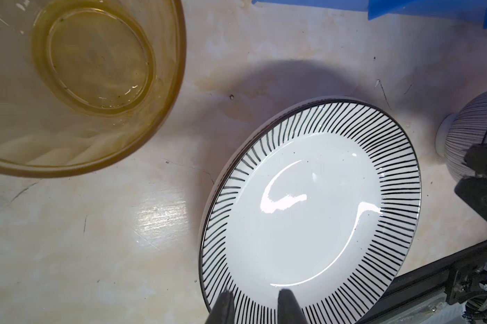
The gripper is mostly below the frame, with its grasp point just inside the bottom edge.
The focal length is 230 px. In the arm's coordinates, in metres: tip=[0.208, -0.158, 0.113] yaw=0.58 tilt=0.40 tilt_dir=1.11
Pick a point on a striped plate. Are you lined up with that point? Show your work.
Striped plate: pixel (309, 224)
Going straight down, the gripper lands at: (212, 222)
Error right in the image: about 0.102 m
Error up in the image: about -0.032 m
Image right, in the arm's axes = (cos(yaw), sin(yaw)) = (cos(0.58), sin(0.58)) = (0.836, 0.548)
Image up, in the arm's axes = (-sin(yaw), cos(yaw)) = (-0.548, 0.836)
Move = error right * image right + error up * image up = 0.102 * (0.836, 0.548) + (-0.032) * (-0.548, 0.836) = (0.103, 0.029) m
New position = tip + move = (0.208, -0.158) + (0.103, 0.029) = (0.311, -0.129) m
Length of the move = sqrt(0.103^2 + 0.029^2) = 0.107 m
Lined up (within 0.02 m)? 0.107 >= 0.02, so no
